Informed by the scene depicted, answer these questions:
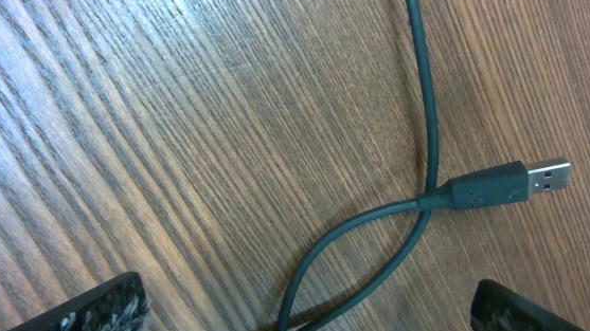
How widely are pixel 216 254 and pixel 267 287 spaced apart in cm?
2.4

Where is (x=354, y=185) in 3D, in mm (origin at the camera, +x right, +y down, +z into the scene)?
(24, 8, 135)

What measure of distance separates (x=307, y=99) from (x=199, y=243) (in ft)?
0.215

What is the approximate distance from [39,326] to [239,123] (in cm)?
7.9

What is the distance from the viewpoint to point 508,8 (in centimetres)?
14.2

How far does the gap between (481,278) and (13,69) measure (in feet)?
0.639

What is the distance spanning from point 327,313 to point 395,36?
0.372ft

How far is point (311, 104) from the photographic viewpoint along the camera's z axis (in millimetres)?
129

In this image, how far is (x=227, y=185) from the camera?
0.410 ft

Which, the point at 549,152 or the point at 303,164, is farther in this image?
the point at 549,152

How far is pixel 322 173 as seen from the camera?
0.132 m

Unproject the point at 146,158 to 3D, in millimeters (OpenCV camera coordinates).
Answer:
(-50, -2, 119)

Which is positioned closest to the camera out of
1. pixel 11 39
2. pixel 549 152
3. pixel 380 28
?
pixel 11 39

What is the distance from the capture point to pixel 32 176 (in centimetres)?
11.2

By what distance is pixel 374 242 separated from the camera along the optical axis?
0.139 metres

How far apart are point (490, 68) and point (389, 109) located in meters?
0.051

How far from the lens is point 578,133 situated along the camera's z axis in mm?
157

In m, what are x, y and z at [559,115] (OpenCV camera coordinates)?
(0.124, -0.023, 0.153)

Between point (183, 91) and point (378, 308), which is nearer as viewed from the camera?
point (183, 91)

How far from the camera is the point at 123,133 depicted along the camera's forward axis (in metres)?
0.117

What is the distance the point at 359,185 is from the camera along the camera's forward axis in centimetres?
13.5

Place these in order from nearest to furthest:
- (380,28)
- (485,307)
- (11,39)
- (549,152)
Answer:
(485,307), (11,39), (380,28), (549,152)
